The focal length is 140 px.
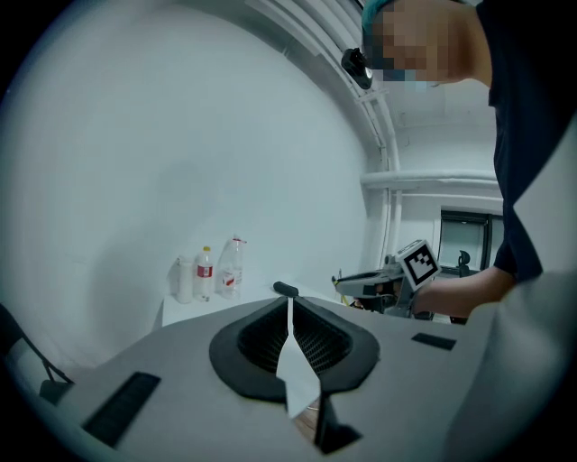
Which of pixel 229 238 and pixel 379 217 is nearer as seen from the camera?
pixel 229 238

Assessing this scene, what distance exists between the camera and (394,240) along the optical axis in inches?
65.44

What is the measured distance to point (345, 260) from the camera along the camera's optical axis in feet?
5.317

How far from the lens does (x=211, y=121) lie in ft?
1.625

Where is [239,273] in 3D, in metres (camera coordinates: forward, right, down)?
(0.605, -0.236, 0.205)

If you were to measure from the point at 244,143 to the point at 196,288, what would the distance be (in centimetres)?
74.6

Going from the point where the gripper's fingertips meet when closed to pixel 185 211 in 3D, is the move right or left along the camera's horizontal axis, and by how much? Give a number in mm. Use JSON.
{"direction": "left", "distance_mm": 447}

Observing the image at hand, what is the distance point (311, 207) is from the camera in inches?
41.49

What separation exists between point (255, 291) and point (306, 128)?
1235 millimetres

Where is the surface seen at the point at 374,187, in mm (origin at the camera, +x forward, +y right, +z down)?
(1846, 1313, -667)

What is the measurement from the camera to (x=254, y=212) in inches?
28.57

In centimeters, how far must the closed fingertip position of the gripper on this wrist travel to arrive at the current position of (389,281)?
20.6

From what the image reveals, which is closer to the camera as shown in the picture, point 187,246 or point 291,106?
point 187,246

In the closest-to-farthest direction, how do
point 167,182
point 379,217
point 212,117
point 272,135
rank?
1. point 167,182
2. point 212,117
3. point 272,135
4. point 379,217

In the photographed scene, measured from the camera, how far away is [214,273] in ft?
1.971

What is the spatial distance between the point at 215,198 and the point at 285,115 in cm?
76.0

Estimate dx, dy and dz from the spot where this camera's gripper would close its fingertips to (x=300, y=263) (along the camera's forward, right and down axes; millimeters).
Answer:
(917, 79, 205)

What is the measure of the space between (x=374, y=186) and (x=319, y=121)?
4.334 feet

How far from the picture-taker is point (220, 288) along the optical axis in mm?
602

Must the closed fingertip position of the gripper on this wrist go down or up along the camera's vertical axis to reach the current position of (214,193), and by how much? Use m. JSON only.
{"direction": "up", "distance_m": 0.223}

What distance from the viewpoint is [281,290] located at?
752 mm

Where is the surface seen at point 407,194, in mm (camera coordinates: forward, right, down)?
(1689, 1827, -560)

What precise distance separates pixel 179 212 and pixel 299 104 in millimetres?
1165

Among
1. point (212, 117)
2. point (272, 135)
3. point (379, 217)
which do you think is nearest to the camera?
point (212, 117)

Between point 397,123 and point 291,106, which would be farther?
point 397,123

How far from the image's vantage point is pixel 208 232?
569mm

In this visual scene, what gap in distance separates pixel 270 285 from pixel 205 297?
0.406 m
